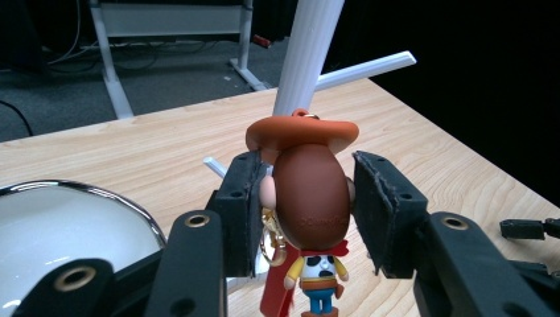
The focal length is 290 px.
**Camera-to-pixel x=493, y=152 range (centimeters)?**
90.7

**Which one is farther, camera-wise: pixel x=29, y=147 or the cowboy keychain at x=308, y=198?**
pixel x=29, y=147

**I'd like to know which is nearer the camera: pixel x=375, y=231 or pixel x=81, y=73.**
pixel x=375, y=231

**How big is the depth gap between pixel x=41, y=49 and pixel x=77, y=205 (centimeters)?**
101.1

**From the camera, how far is pixel x=149, y=62 (centimeters)?**
179.0

